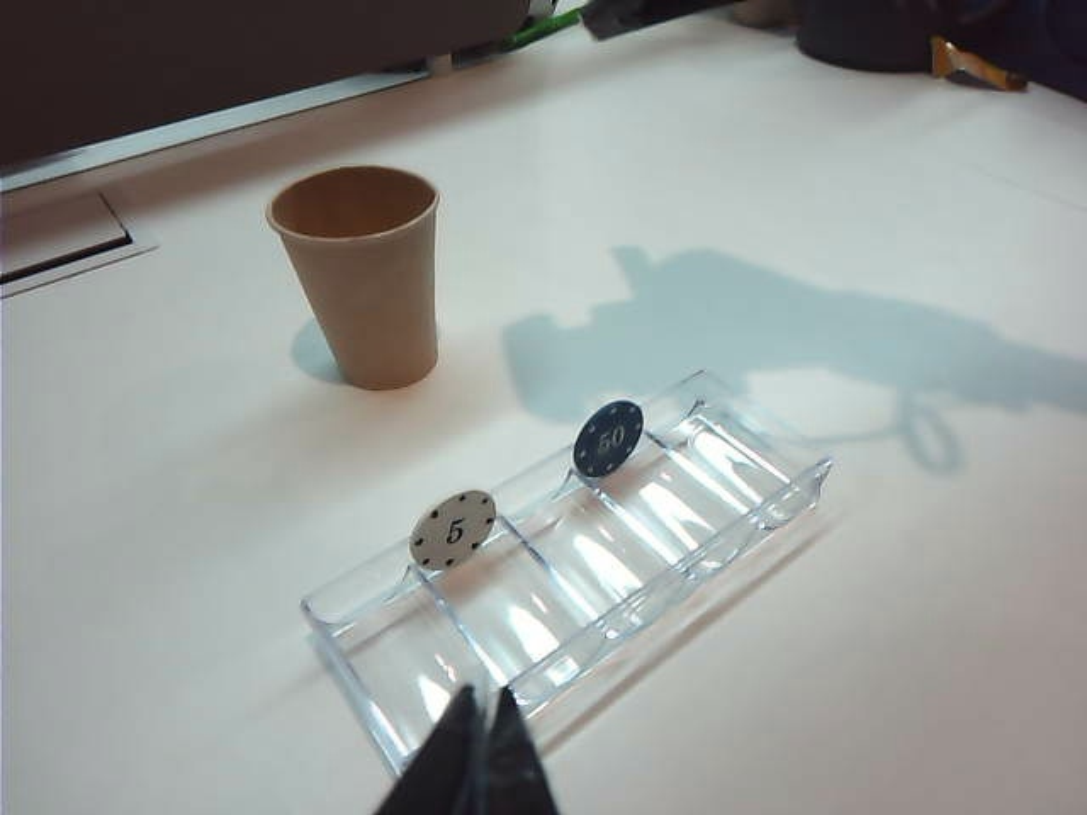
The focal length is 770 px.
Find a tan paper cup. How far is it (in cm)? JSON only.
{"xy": [359, 274], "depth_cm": 33.9}
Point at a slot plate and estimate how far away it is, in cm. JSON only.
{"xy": [60, 238], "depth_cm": 51.4}
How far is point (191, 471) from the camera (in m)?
0.355
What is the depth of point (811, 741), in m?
0.256
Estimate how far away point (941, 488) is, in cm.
33.7
